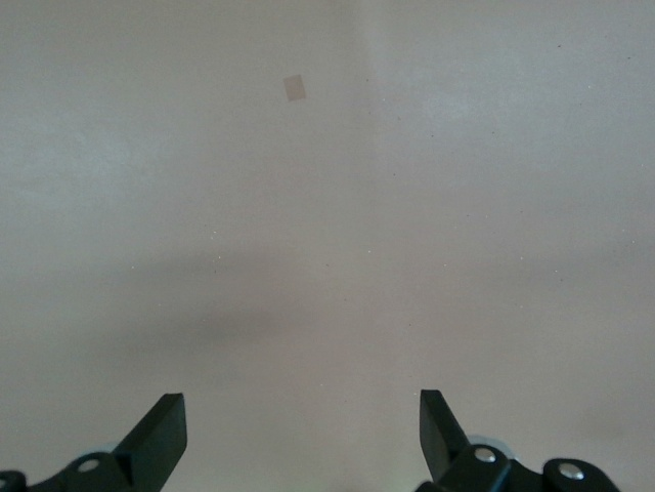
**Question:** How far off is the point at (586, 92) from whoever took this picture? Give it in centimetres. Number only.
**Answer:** 52.0

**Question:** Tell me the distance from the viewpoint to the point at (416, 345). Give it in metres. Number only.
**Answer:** 0.593

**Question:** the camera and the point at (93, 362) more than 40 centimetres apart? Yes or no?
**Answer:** yes

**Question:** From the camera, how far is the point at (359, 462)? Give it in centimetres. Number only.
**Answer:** 63.5

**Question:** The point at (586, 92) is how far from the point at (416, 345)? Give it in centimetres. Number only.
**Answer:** 41.6

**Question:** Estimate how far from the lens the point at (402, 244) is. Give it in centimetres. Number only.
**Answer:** 56.2

